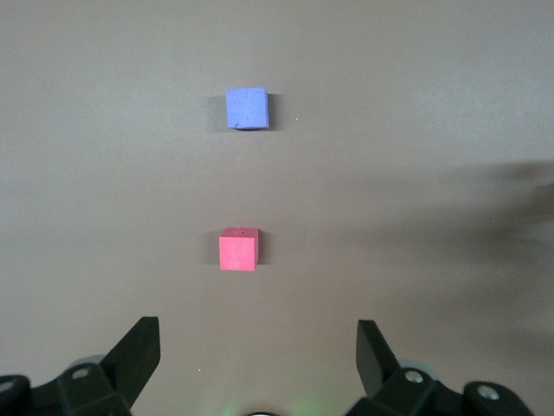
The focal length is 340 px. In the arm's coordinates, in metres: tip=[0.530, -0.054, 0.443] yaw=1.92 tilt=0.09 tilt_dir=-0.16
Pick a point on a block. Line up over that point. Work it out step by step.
Block: pixel (237, 240)
Where the gripper would land: (284, 205)
Error right in the image ≈ -0.079 m
Error up in the image ≈ -0.049 m
Image right, in the arm's axes = (cos(yaw), sin(yaw)) = (cos(1.92), sin(1.92)) = (-0.342, 0.940)
Image up, in the arm's axes = (-sin(yaw), cos(yaw)) = (-0.940, -0.342)
Move = error right · image right + error up · image up = -0.079 · (-0.342, 0.940) + (-0.049) · (-0.940, -0.342) = (0.073, -0.058) m
New position = tip + move = (0.530, -0.054) + (0.073, -0.058) = (0.603, -0.112) m
Distance to move = √(0.073² + (-0.058)²) = 0.093 m
Lined up before the move (within 0.02 m)? 0.093 ≥ 0.02, so no
